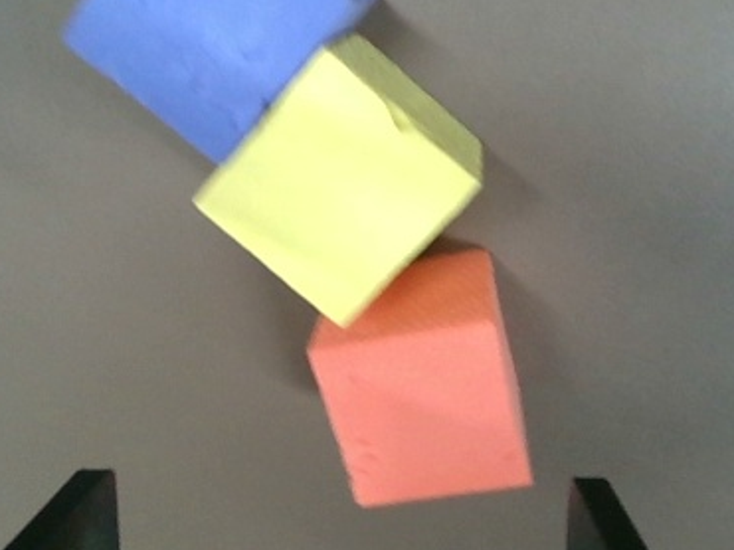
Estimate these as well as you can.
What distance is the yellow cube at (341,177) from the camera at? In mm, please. about 221 mm
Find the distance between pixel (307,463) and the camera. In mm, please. about 335 mm
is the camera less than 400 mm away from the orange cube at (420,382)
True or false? true
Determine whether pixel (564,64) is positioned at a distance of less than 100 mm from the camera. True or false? false
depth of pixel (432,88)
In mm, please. about 265 mm
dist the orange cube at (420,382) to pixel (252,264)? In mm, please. about 91 mm
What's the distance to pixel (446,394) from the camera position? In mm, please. about 245 mm
